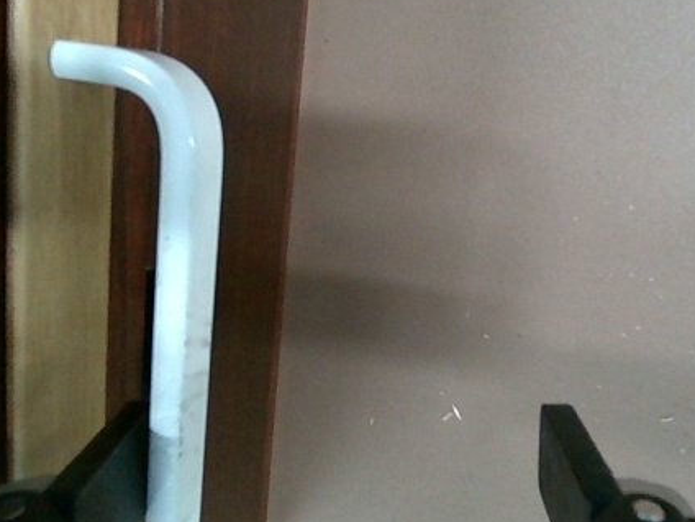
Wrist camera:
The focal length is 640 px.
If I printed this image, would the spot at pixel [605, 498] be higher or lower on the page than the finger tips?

The spot at pixel [605, 498] is lower in the image.

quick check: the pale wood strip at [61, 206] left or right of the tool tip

From what I can see, left.

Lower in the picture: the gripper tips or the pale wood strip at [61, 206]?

In the picture, the gripper tips appear lower than the pale wood strip at [61, 206].

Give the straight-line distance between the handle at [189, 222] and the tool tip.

approx 7.7 centimetres

